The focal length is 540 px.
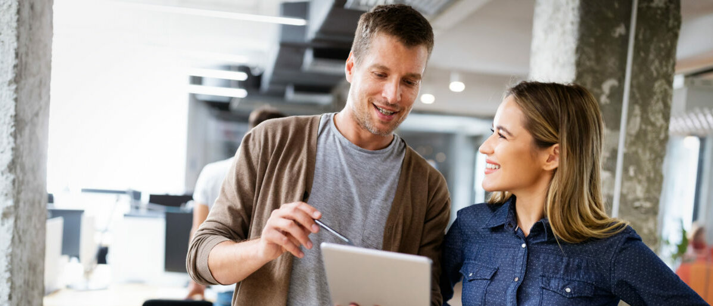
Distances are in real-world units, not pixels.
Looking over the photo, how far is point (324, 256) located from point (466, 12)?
4218 millimetres

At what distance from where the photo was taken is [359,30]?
1599 millimetres

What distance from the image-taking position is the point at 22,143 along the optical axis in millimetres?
1597

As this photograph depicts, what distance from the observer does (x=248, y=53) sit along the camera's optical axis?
9.26 meters

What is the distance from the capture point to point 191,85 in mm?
10312

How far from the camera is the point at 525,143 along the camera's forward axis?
154 cm

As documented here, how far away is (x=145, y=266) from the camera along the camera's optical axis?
4297 millimetres

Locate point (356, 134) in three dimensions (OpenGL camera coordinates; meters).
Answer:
(0.00, 0.05, -1.59)

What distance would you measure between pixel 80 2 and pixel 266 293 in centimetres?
632

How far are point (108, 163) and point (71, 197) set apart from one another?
1.94 m

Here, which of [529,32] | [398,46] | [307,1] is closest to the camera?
[398,46]

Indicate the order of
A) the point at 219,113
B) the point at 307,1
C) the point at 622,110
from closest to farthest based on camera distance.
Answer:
the point at 622,110 < the point at 307,1 < the point at 219,113

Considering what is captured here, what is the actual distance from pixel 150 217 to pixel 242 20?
3422 millimetres

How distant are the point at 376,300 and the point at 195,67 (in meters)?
9.61

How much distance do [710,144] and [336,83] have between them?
6989mm

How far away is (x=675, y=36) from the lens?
9.46ft

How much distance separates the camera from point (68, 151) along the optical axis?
10.6m

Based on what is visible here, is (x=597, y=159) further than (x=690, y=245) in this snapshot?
No

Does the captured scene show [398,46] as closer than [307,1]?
Yes

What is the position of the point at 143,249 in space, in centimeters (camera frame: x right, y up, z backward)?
(-170, -77, -434)

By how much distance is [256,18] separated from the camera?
4.74 metres

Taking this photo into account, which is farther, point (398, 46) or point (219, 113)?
point (219, 113)

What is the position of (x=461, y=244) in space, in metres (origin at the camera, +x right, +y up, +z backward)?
(0.33, -0.29, -1.69)
